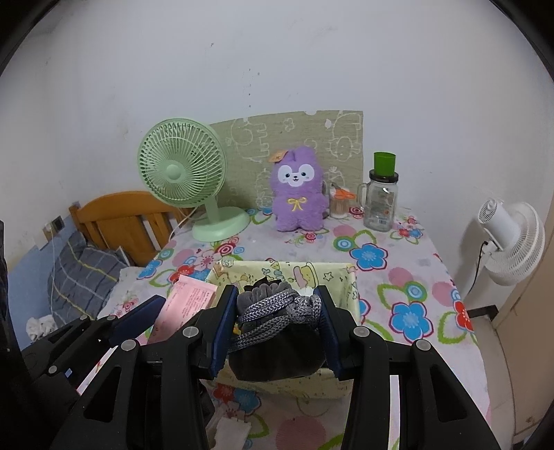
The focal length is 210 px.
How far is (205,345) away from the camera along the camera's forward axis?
7.2 cm

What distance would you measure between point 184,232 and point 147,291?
24.4cm

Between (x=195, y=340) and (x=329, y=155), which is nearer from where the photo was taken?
(x=195, y=340)

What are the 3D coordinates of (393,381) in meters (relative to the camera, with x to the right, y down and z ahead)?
(0.152, 0.185, 0.196)

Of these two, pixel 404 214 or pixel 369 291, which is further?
pixel 404 214

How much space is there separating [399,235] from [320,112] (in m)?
0.373

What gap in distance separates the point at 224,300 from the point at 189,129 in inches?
15.22

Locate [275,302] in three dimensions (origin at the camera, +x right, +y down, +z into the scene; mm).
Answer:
(0, 31, 100)

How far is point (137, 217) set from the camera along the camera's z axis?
0.769 metres

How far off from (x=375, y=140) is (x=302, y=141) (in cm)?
20.5

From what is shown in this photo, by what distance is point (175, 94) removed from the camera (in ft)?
1.628

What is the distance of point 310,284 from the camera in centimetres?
28.8

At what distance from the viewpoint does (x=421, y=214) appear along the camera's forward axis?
0.570 meters

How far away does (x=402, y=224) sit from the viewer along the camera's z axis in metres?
0.492

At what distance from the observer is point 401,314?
28.4 cm

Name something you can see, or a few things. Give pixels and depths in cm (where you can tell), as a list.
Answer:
- grey braided cord [274,306]
- dark grey drawstring pouch [277,350]: 8.8 cm

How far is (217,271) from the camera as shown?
0.296m
